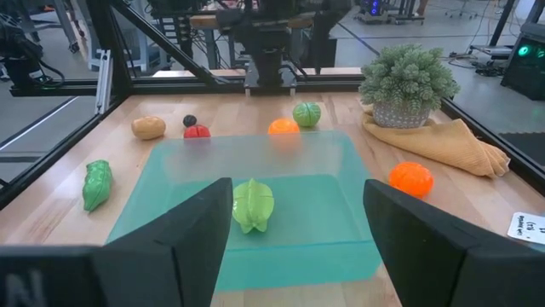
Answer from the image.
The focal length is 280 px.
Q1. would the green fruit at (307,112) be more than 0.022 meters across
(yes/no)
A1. Yes.

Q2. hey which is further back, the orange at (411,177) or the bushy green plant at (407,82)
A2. The more distant is the bushy green plant.

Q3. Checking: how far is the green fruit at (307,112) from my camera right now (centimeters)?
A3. It's about 50.4 centimeters away.

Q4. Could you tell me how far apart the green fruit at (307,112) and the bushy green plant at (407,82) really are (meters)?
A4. They're about 0.168 meters apart.

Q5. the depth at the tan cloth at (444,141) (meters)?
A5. 0.428 meters from the camera.

